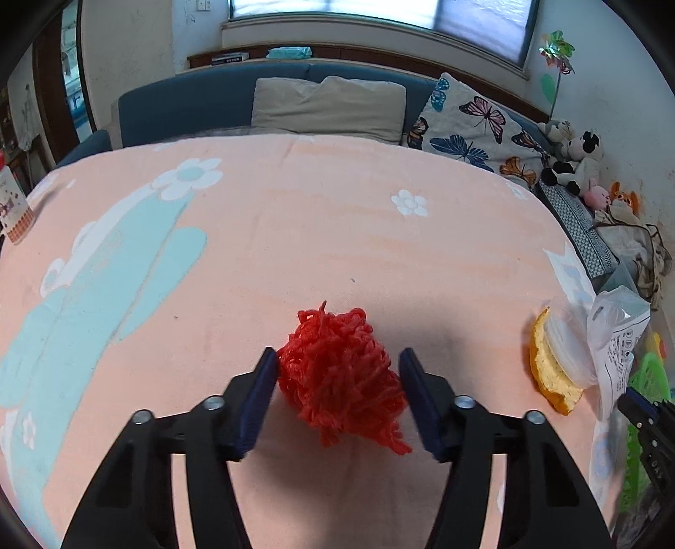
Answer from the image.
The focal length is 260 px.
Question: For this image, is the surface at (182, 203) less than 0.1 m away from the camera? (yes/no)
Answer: No.

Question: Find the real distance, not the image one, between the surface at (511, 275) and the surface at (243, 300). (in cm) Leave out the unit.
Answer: 23.5

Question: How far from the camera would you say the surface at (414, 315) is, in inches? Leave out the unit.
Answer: 6.9

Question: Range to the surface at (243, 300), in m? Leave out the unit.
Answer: 0.168

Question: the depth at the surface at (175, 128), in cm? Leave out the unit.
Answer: 86.3

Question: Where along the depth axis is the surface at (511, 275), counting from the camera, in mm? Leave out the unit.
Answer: 209

